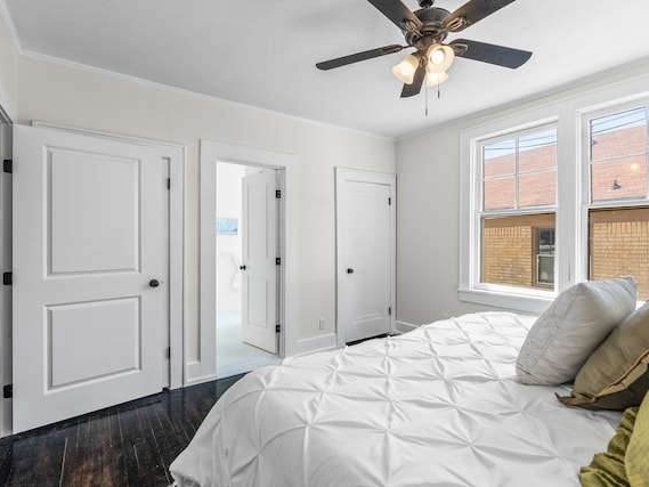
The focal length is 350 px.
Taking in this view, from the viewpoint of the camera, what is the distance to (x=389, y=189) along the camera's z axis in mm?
4274

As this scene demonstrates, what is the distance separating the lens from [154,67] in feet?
8.42

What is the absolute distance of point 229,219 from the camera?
638 centimetres

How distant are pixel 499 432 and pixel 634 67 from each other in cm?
288

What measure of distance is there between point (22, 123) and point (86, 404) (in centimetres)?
193

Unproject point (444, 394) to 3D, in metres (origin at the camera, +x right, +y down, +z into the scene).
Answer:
(0.43, 0.54, 1.23)

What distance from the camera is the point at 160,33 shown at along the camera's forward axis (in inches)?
84.9

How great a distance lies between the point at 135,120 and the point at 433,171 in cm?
291

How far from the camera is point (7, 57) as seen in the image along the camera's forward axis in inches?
84.9

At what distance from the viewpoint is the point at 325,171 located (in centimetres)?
379

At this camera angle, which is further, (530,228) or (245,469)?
(530,228)

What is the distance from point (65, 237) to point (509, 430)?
2728 mm

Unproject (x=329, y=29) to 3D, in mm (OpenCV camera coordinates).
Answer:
(31, -1272, 2068)

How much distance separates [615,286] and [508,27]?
1.61m

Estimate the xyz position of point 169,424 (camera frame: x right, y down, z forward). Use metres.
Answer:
(-1.03, 1.21, 2.37)

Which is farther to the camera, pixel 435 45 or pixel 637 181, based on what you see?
pixel 637 181

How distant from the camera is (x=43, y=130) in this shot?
2319 millimetres

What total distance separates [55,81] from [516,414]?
3262 millimetres

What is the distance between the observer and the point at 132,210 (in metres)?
2.65

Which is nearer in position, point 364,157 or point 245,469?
point 245,469

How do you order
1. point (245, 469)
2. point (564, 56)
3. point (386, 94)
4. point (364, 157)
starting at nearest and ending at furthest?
point (245, 469) < point (564, 56) < point (386, 94) < point (364, 157)

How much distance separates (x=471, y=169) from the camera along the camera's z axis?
138 inches

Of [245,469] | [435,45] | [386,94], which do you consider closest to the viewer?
[245,469]
